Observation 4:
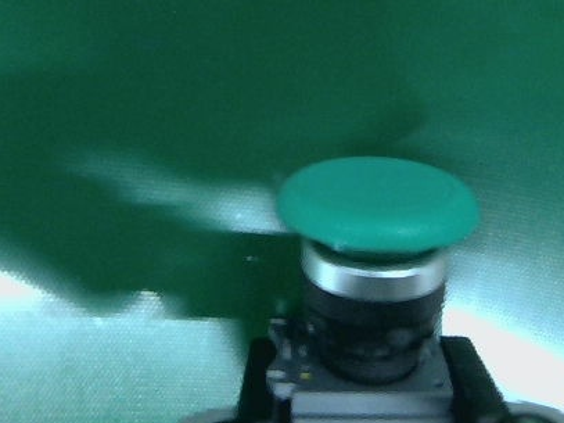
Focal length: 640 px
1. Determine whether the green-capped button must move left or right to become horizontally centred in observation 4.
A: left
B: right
A
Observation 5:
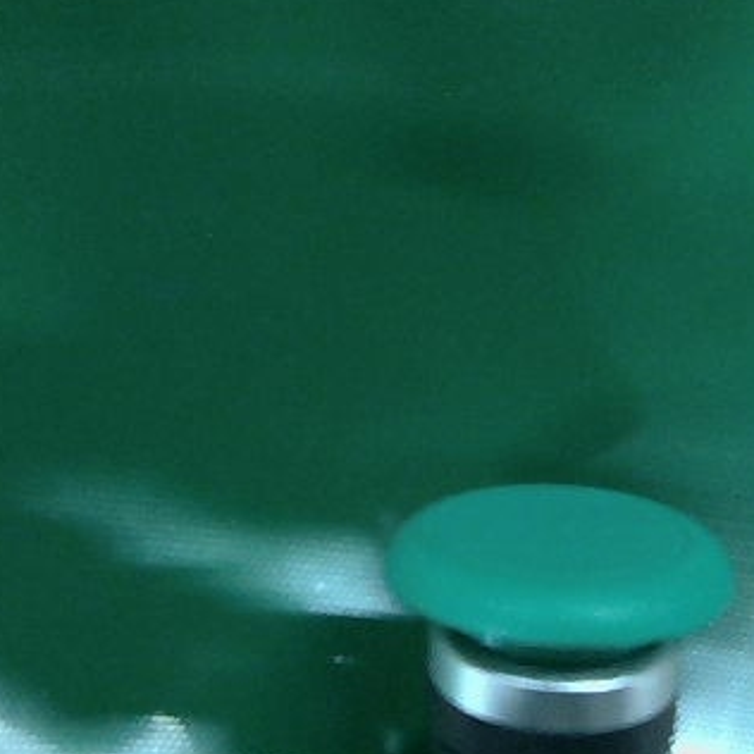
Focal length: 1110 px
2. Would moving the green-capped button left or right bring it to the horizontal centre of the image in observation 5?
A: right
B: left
B
